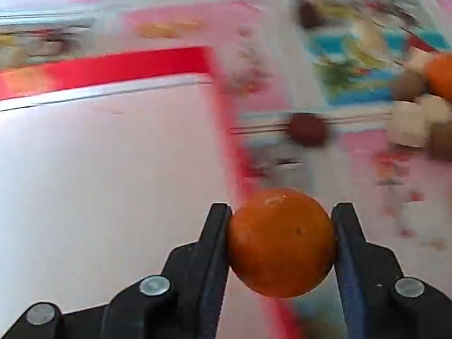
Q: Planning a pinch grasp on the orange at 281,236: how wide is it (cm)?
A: I'd say 3 centimeters.
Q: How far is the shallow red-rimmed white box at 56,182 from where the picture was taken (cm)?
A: I'd say 19 centimeters.
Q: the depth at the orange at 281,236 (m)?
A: Approximately 0.10 meters.
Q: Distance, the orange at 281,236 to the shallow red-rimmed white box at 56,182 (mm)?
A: The distance is about 153 millimeters.
